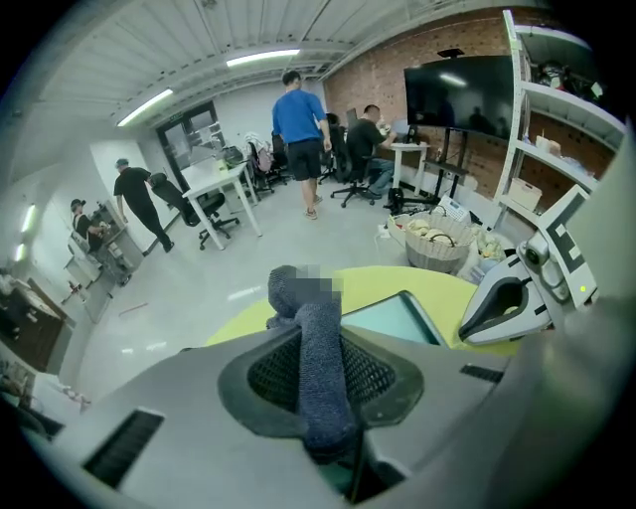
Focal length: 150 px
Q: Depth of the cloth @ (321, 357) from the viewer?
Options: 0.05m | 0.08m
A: 0.08m
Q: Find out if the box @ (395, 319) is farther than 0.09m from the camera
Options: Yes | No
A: Yes
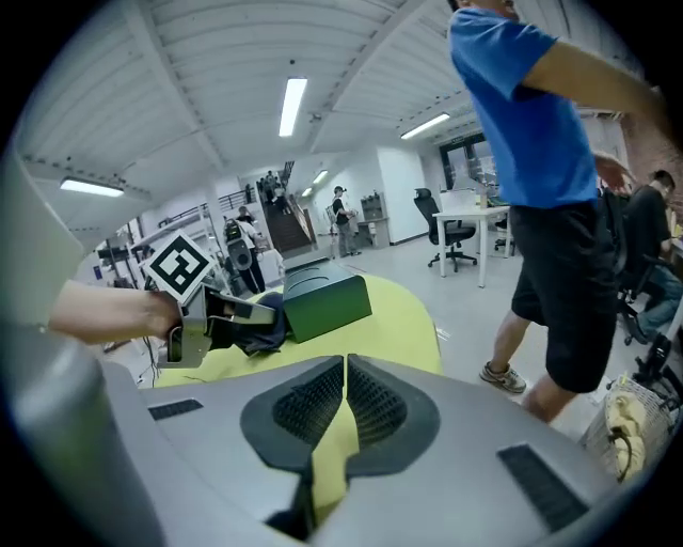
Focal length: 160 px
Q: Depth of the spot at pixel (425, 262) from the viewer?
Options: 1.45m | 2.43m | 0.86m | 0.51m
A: 2.43m
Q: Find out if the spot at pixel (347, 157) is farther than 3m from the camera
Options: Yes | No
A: Yes
